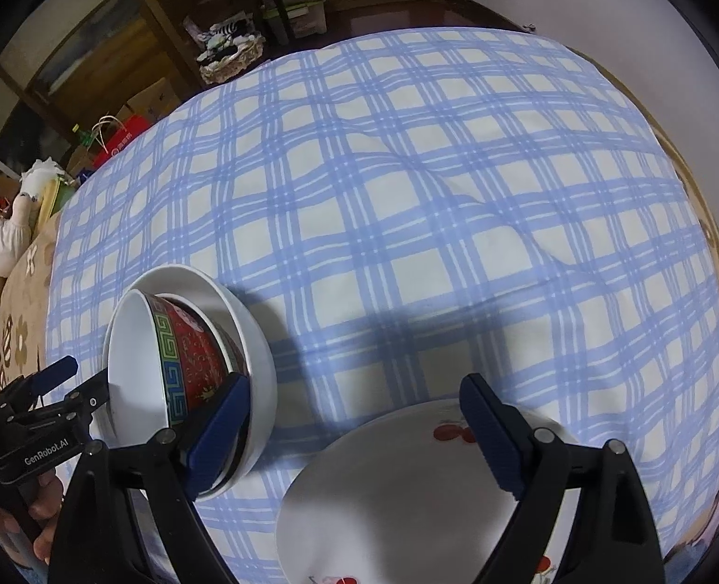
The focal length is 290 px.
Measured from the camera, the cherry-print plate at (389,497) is 5.2 inches away.
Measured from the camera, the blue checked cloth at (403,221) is 6.8 inches away.
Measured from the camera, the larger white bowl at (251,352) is 4.7 inches away.
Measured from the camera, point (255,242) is 7.5 inches away.
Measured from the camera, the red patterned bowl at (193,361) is 4.3 inches away.
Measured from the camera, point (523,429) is 2.7 inches away.
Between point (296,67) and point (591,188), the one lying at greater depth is point (296,67).
